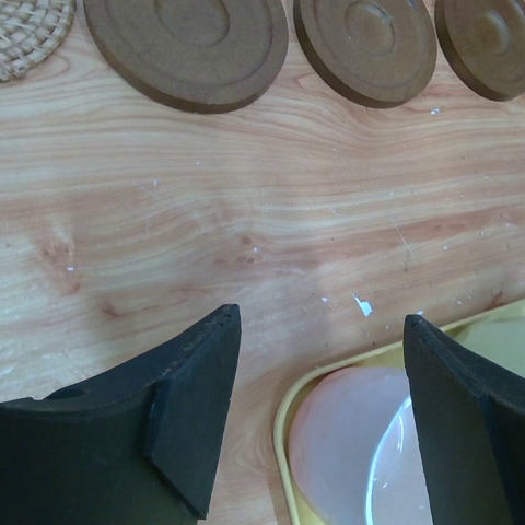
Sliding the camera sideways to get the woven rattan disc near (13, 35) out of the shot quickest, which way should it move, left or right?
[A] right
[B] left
[A] right

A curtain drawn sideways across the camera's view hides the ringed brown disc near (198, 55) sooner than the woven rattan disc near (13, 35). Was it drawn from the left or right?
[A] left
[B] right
[B] right

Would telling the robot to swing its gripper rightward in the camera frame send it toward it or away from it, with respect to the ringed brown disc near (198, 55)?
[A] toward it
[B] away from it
[B] away from it

